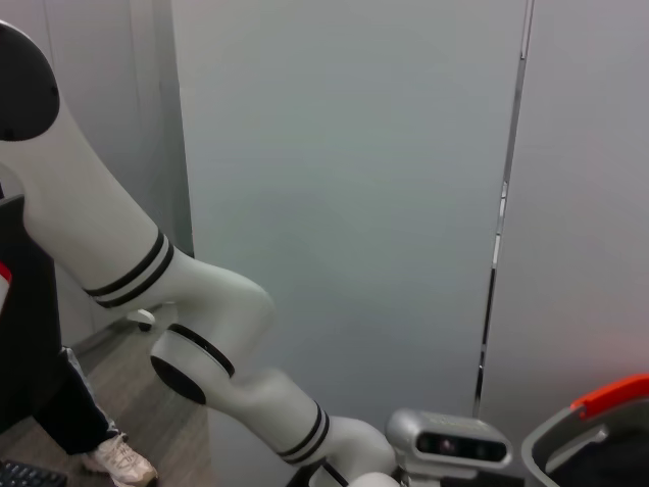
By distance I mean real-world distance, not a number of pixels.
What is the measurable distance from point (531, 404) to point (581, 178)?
12.26 inches

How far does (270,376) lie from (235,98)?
0.362 m

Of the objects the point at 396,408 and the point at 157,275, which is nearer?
the point at 157,275

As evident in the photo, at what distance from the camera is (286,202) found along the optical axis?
2.619 feet

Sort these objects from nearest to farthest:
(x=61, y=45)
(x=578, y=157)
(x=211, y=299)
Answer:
1. (x=211, y=299)
2. (x=578, y=157)
3. (x=61, y=45)

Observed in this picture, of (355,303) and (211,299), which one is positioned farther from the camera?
(355,303)

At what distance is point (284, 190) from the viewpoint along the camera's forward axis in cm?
79.3

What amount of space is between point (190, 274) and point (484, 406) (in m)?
0.501

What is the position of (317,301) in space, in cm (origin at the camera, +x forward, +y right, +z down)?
(84.4, -0.9, 8.0)

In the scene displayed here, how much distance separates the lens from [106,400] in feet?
6.744

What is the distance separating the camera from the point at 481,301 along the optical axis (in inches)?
30.57

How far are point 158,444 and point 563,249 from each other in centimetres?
149.7

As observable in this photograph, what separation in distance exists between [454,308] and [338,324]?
0.161 metres

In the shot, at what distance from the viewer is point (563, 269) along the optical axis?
2.401ft

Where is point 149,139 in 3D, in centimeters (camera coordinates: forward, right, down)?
(249.3, -69.9, -41.6)

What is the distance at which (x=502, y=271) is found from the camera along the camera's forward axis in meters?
0.753

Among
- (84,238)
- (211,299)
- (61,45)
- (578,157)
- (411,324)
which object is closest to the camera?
(84,238)

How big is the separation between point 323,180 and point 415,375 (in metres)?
0.298

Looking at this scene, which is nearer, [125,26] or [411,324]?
[411,324]

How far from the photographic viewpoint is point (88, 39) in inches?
83.12

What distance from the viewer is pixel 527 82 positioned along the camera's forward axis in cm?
66.4

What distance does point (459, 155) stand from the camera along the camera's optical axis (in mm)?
714

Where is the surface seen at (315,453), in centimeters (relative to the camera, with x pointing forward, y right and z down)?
(57.3, -0.8, 19.4)
